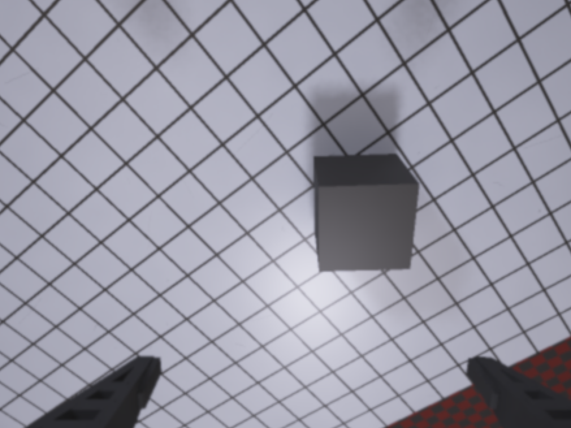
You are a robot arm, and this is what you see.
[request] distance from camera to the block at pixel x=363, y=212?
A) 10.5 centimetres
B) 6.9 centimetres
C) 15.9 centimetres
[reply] C
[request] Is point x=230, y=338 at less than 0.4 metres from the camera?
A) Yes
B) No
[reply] A
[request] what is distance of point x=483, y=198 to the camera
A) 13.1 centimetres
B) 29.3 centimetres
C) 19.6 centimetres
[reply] C
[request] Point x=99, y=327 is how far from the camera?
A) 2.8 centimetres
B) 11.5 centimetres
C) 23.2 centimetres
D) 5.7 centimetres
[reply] C
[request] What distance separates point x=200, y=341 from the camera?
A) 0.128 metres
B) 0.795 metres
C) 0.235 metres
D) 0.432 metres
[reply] C
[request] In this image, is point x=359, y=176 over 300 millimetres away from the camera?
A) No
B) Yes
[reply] A
